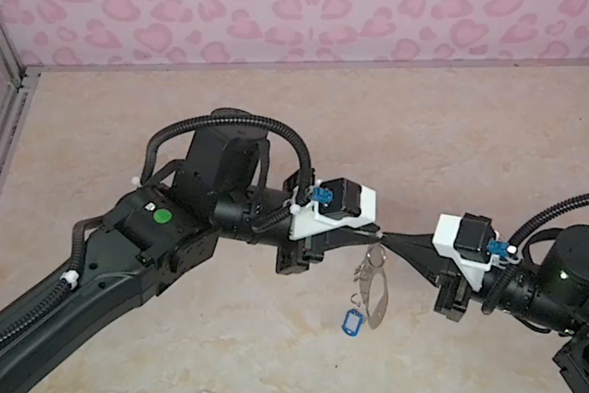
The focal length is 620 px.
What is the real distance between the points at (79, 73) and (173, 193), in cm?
73.1
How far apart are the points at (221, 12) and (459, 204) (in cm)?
54.4
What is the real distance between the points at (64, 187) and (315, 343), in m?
0.493
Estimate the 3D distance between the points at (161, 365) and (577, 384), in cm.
53.9
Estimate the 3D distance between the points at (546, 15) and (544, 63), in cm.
11.3
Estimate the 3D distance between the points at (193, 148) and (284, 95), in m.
0.634
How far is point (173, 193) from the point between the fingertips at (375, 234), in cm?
22.3
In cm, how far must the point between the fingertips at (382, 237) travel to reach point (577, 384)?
22.4
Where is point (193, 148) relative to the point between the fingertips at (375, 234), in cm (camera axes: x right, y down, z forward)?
-17.9, -9.6, -10.3
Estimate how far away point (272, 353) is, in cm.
87.7
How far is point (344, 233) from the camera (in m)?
0.625
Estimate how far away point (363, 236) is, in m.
0.642
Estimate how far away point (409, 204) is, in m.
1.034
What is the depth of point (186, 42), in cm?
121.9
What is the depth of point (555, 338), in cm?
88.6
